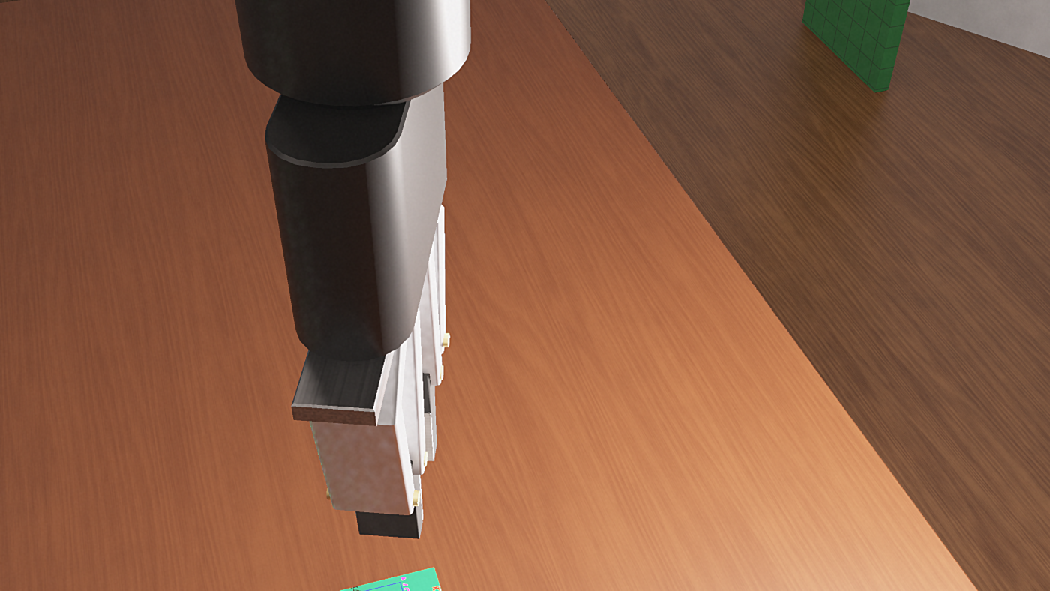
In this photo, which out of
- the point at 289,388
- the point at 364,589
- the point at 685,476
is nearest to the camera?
the point at 364,589

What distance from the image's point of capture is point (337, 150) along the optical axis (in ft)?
0.856

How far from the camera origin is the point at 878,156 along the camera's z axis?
2.452 metres

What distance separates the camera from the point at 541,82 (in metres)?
1.275

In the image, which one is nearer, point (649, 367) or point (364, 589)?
point (364, 589)

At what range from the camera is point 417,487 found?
373 millimetres

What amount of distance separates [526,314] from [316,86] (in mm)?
743

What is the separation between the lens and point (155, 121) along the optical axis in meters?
1.211

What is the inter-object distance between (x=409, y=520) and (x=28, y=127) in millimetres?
972

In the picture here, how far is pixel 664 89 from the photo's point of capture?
2.631m

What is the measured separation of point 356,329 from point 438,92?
72 mm

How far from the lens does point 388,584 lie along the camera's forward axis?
786mm

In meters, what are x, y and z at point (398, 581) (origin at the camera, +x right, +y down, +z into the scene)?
(-0.083, 0.187, 0.788)

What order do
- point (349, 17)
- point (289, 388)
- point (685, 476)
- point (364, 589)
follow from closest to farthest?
point (349, 17), point (364, 589), point (685, 476), point (289, 388)

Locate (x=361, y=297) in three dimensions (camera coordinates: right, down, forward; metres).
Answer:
(-0.038, 0.000, 0.283)

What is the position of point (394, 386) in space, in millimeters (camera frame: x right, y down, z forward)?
(-34, 23, 311)

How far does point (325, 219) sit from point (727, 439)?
0.678m

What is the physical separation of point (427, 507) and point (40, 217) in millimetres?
495

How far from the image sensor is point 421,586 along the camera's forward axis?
78.5 centimetres

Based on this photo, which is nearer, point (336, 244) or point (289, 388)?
point (336, 244)

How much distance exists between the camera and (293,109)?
0.273m

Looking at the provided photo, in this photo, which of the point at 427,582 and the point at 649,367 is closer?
the point at 427,582

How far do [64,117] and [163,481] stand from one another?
20.08 inches
